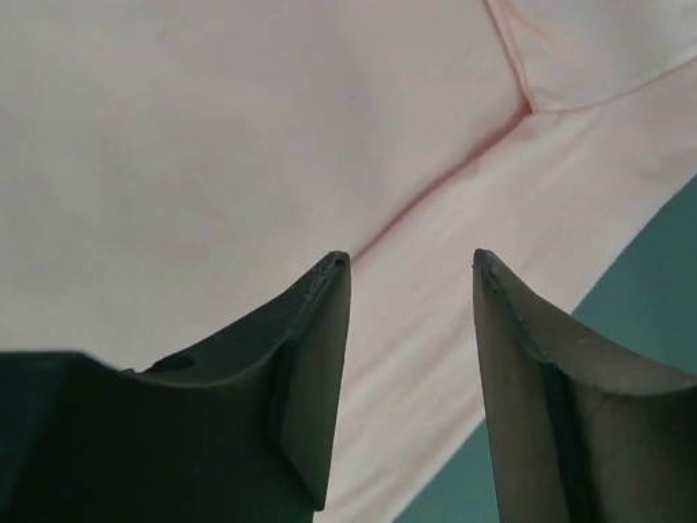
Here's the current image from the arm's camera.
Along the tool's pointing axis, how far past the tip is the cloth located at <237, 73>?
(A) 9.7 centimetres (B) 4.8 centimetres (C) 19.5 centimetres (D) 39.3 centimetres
A
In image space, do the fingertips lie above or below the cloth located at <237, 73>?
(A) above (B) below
B
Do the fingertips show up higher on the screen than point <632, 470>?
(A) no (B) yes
B
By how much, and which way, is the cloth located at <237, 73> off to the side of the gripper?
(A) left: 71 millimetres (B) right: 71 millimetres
A
